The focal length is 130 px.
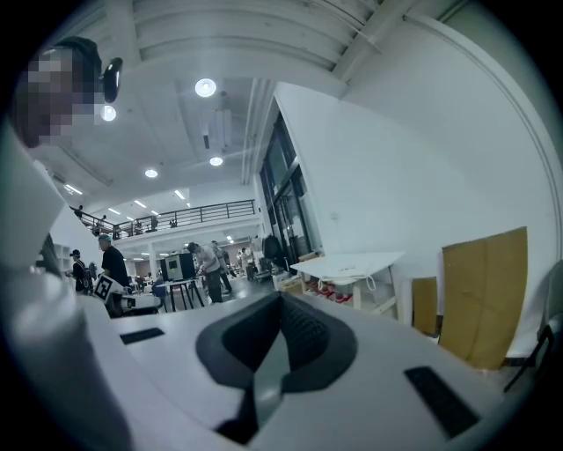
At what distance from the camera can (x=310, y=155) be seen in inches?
74.34

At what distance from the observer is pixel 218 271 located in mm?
2804

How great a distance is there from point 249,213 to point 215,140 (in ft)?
12.42

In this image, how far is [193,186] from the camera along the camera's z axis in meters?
6.26

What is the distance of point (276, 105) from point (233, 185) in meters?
4.85

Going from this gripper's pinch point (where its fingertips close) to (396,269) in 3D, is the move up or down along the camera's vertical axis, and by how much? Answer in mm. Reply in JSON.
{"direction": "down", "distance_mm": 320}

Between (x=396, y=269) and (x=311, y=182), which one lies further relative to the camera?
(x=311, y=182)

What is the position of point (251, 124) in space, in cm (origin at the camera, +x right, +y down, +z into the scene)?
(-109.4, -341.3, 371.0)

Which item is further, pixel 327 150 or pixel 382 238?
pixel 327 150

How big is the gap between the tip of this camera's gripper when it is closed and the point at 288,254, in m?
4.40

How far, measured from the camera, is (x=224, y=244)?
631.6cm

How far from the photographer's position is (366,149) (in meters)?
1.03

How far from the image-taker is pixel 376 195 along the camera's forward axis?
105.9 cm

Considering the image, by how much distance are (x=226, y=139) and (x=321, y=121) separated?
4.71 meters

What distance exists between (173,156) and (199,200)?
250.9 centimetres

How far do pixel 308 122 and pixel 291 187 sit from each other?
1.64 metres

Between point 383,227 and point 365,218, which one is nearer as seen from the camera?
point 383,227

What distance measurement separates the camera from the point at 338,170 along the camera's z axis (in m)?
1.44

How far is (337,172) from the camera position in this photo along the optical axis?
1463mm

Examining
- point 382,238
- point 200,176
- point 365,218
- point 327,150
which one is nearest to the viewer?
point 382,238

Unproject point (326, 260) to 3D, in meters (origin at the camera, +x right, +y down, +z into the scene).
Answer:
(0.482, 0.380, 1.412)

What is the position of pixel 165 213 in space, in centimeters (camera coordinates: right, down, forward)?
(-604.3, -65.6, 540.8)

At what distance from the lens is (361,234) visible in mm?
1295

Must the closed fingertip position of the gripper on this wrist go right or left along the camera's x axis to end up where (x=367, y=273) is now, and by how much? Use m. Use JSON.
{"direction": "right", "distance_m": 0.442}

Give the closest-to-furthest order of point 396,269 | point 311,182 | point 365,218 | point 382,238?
point 396,269 < point 382,238 < point 365,218 < point 311,182

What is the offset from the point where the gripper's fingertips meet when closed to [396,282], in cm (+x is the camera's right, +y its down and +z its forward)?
(81.3, 34.8, 62.5)

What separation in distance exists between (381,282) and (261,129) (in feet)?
16.47
